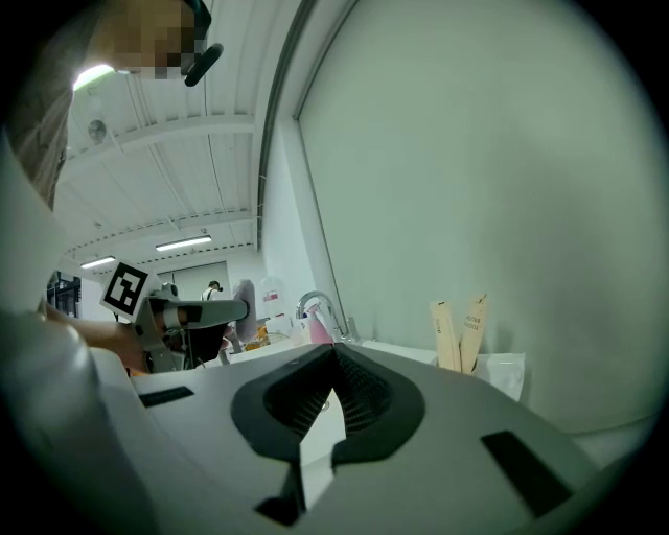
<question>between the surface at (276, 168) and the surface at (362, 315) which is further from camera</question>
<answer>I'd go with the surface at (276, 168).</answer>
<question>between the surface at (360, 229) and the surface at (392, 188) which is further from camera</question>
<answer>I'd go with the surface at (360, 229).</answer>
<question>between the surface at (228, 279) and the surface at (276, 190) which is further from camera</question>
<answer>I'd go with the surface at (228, 279).</answer>
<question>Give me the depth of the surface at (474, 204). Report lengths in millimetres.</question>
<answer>Estimated at 301 millimetres.</answer>
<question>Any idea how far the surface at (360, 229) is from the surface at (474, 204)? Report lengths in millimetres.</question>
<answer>It comes to 458 millimetres.</answer>
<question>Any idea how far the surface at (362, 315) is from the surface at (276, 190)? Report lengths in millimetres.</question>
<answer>The distance is about 1370 millimetres.</answer>
